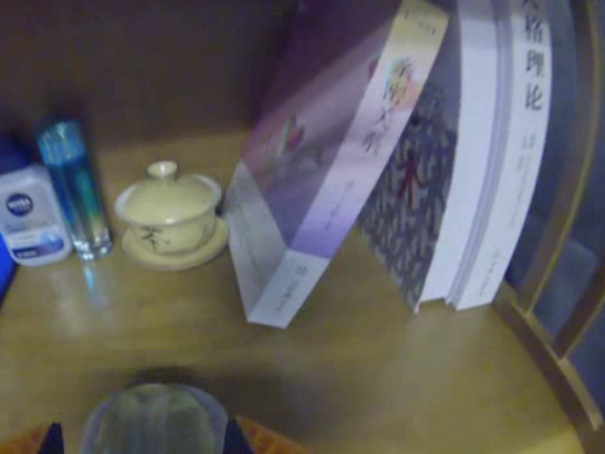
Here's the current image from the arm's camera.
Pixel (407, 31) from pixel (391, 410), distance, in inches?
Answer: Roughly 9.2 in
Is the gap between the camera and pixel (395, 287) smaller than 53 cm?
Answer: Yes
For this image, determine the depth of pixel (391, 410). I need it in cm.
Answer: Roughly 23.0 cm
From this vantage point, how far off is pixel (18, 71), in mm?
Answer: Roughly 270 mm
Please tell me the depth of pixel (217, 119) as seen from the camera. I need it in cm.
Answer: Roughly 35.3 cm
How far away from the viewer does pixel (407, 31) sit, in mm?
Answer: Roughly 193 mm
